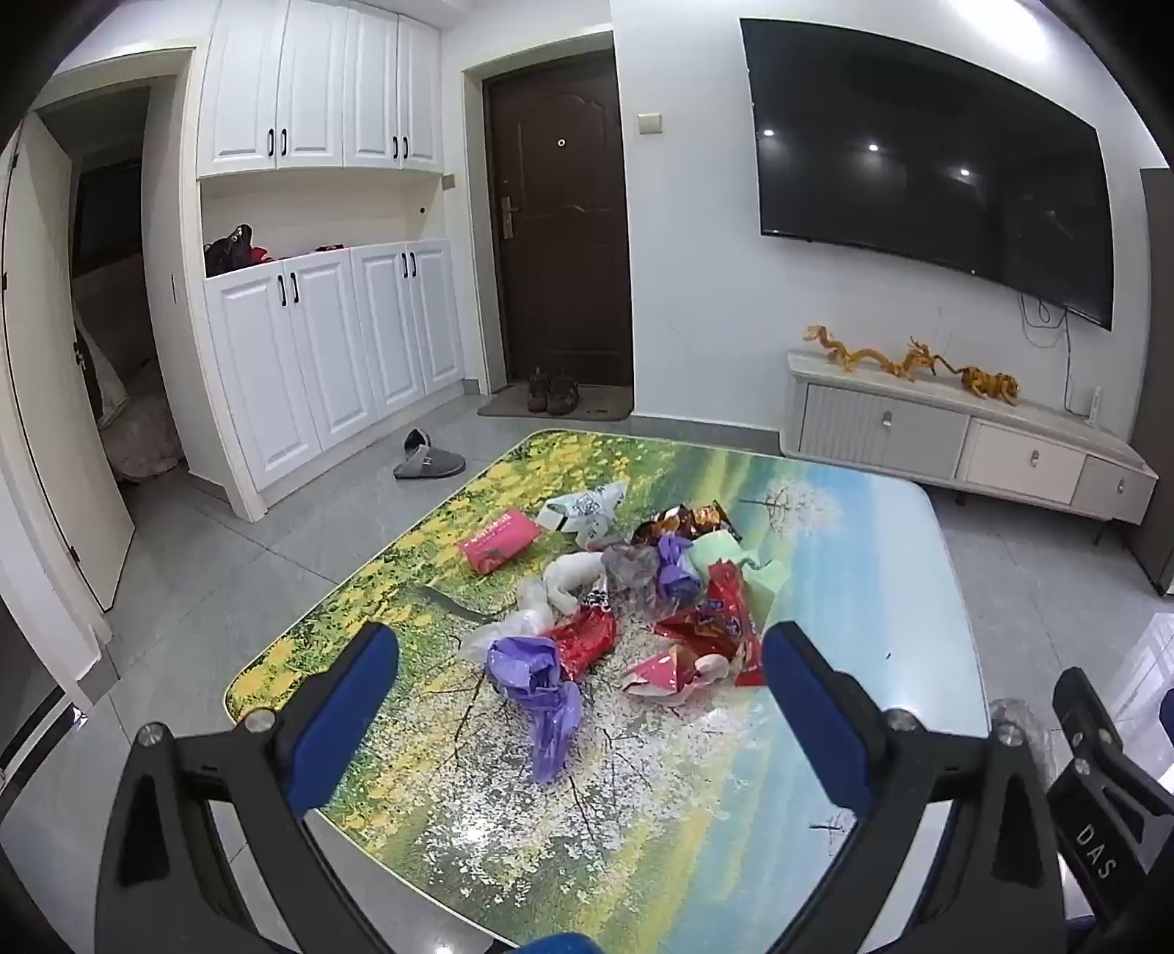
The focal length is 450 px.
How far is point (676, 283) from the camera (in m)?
1.504
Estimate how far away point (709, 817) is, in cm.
20.0
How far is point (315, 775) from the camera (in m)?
0.060
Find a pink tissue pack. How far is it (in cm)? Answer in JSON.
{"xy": [499, 541], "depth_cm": 41.1}
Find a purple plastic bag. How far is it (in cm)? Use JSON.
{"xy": [523, 664], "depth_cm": 25.6}
